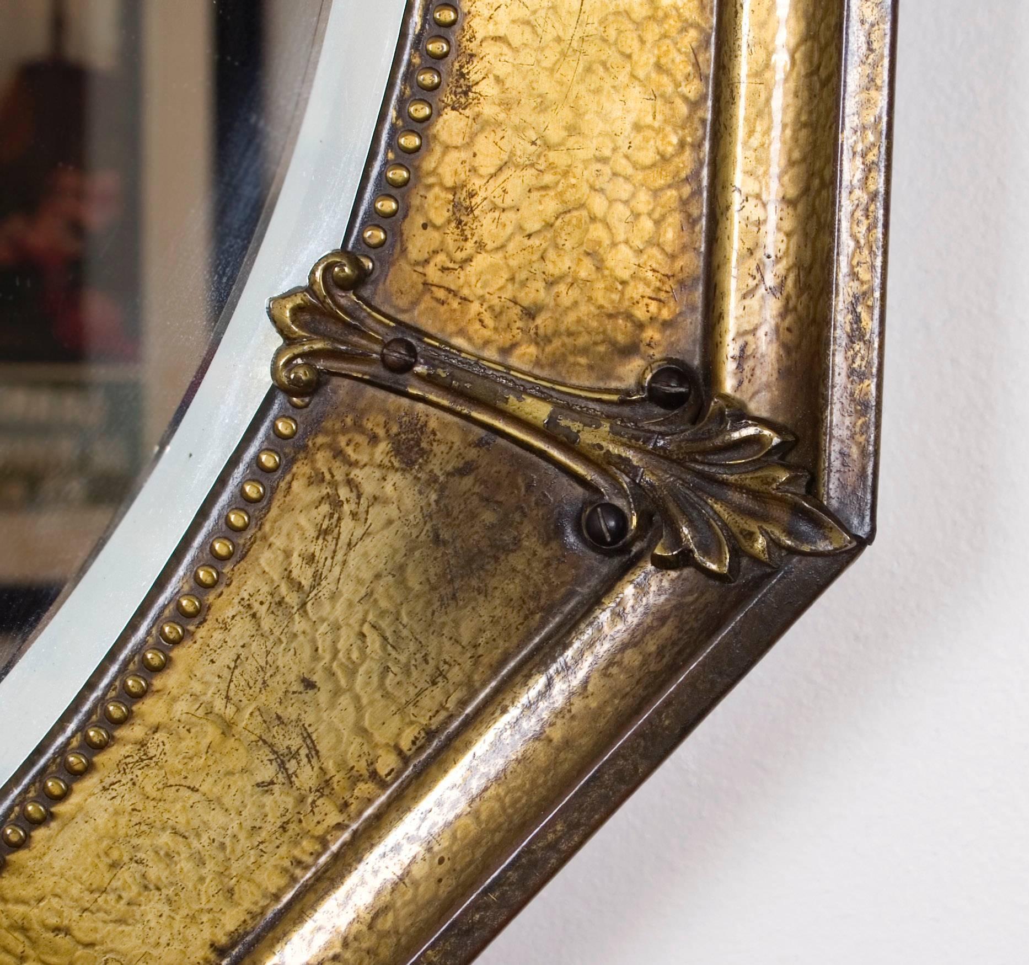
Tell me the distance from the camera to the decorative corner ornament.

It's about 28.9 centimetres away.

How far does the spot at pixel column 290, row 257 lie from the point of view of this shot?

30.3 centimetres or so.

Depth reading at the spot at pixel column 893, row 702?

I'd say 31.5 centimetres.

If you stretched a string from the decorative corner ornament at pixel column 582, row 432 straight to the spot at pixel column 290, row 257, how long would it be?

roughly 6.4 centimetres

